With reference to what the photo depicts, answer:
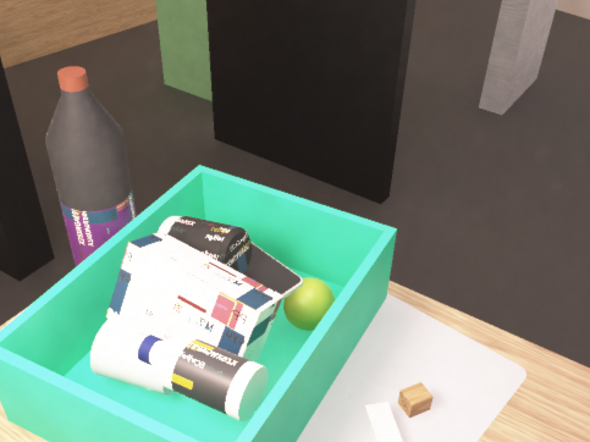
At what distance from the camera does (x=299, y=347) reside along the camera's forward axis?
86.6cm

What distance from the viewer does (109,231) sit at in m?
0.86

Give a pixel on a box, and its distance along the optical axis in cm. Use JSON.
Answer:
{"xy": [191, 297], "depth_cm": 73.3}

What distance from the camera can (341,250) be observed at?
926 mm

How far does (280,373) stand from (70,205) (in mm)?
323

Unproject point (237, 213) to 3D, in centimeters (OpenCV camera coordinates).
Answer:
(-8.1, -1.1, 98.2)

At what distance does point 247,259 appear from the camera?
33.61 inches

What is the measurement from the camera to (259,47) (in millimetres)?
2298

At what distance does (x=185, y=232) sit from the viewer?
84.1cm

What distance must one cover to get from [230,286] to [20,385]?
0.776 ft

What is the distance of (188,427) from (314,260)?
11.91 inches

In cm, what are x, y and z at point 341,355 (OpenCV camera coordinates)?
(5.6, 16.3, 82.0)

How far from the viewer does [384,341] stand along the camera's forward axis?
88.2 centimetres

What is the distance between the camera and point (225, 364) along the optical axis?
0.68 m
